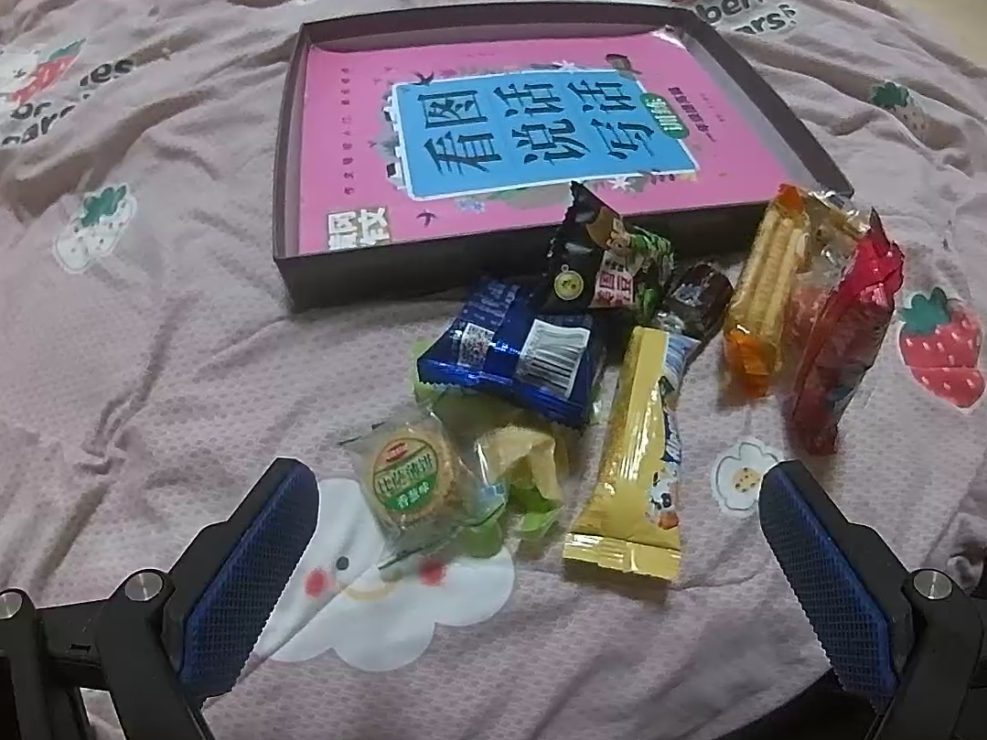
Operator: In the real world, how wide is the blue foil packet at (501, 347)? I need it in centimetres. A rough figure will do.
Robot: approx. 6 centimetres
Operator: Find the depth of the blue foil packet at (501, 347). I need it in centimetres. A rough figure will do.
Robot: approx. 19 centimetres
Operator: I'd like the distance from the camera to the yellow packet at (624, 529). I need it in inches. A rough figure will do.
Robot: approx. 7 inches
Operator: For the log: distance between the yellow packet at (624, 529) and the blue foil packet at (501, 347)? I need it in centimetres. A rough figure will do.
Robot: approx. 8 centimetres
